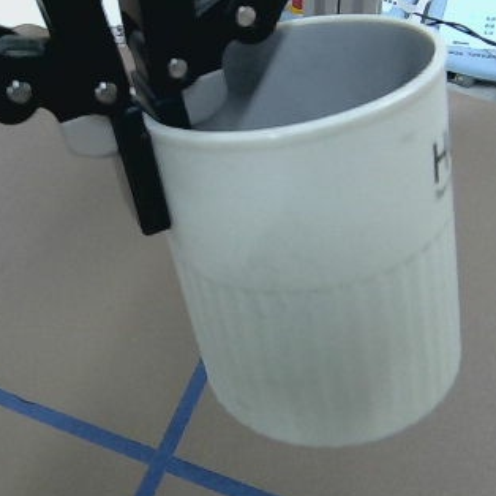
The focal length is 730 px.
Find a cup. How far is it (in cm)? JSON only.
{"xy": [311, 196], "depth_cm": 17.0}
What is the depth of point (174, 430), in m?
0.421
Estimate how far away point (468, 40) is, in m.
0.847
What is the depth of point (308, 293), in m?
0.184
